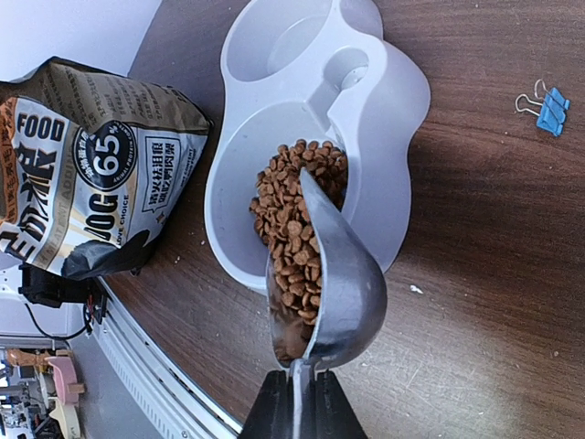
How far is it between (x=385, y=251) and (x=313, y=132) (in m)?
0.10

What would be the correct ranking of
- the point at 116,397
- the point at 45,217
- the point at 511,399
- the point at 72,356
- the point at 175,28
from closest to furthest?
the point at 511,399, the point at 45,217, the point at 116,397, the point at 175,28, the point at 72,356

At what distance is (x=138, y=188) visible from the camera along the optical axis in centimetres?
26.6

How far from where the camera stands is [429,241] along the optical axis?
185 millimetres

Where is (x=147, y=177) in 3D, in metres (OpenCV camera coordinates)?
(-0.143, -0.038, 0.273)

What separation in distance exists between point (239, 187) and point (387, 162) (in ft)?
0.41

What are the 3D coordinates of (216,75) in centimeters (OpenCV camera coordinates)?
(-10.5, -18.5, 36.7)

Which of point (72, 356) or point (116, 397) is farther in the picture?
point (72, 356)

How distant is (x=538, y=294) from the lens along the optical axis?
5.40 inches

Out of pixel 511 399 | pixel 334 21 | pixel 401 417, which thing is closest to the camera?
pixel 511 399

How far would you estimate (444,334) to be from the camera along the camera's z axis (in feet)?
0.55

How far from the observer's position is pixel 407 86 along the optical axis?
17.7cm

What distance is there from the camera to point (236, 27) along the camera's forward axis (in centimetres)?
27.2

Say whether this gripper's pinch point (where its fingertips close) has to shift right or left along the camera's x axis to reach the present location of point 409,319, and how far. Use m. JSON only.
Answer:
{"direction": "right", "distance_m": 0.071}

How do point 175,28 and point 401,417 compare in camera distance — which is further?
point 175,28

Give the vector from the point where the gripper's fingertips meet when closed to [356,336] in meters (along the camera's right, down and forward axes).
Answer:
(0.017, -0.017, 0.001)

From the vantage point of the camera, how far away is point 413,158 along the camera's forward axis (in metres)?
0.20

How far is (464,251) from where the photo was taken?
17.0 centimetres

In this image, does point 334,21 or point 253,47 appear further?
point 253,47

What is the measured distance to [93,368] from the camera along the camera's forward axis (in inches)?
19.66

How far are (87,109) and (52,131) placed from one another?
0.142 ft

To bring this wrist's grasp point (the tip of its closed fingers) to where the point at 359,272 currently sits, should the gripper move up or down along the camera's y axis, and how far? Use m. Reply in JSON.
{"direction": "up", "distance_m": 0.037}

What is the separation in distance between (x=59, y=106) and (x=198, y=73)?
229mm

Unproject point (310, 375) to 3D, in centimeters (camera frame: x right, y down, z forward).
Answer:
(0.4, 4.7, 8.5)

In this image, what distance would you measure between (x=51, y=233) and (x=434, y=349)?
1.078 ft

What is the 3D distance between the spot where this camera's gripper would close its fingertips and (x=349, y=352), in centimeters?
1.9

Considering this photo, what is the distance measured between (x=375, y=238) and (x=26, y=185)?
27.9cm
